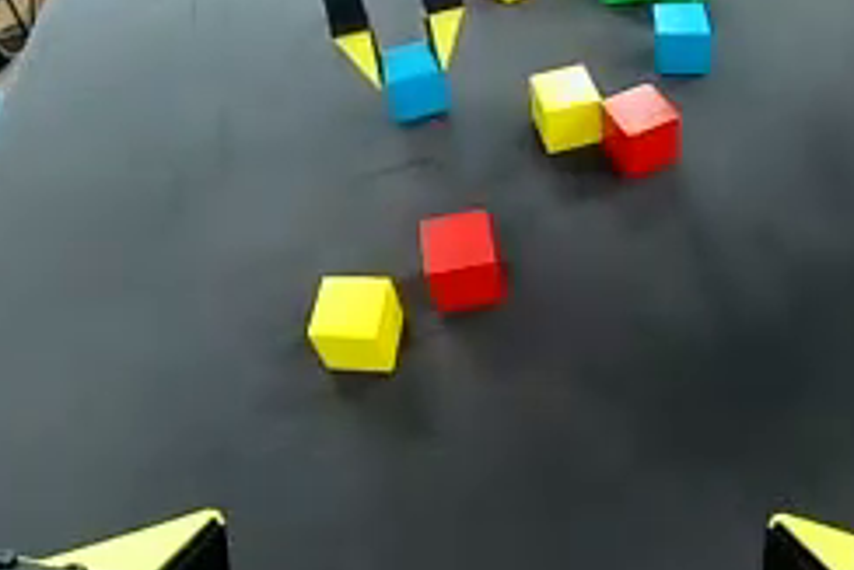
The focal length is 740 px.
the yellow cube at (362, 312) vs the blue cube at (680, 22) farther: The blue cube.
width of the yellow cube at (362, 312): 38 millimetres.
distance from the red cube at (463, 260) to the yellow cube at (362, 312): 48 millimetres.
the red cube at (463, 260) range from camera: 312 millimetres.
